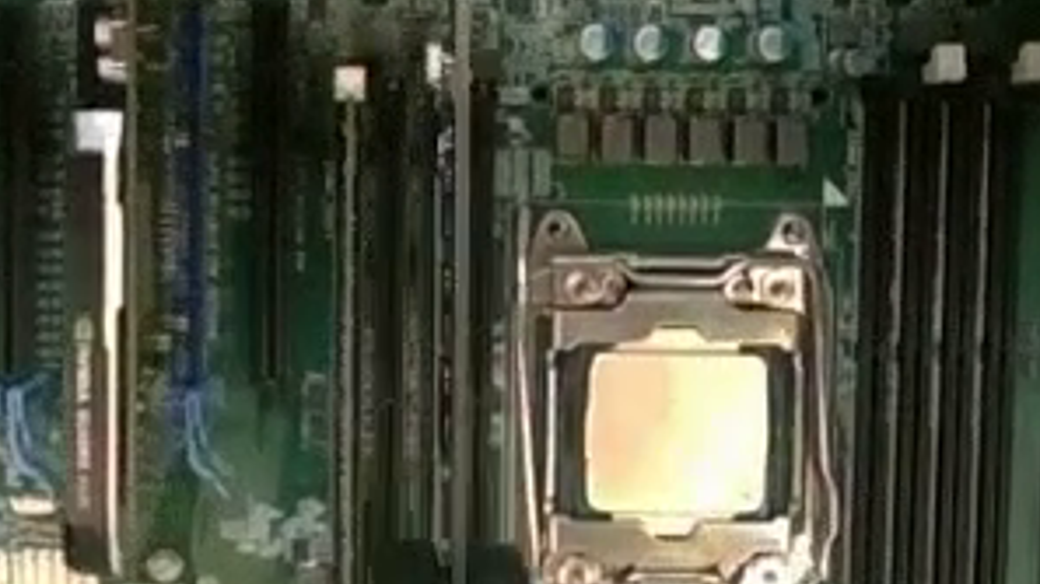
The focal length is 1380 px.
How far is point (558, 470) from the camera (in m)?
0.326
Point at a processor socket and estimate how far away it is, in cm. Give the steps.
Location: (677, 470)
Edges: (516, 421), (828, 421)
Size in pixels = 828 - 516 = 312 px
Physical size: about 7.4 cm
Depth = focal length * physical size / size in pixels = 1380 * 7.4 / 312 = 32.7 cm
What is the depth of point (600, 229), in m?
0.327
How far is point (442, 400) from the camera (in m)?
0.327
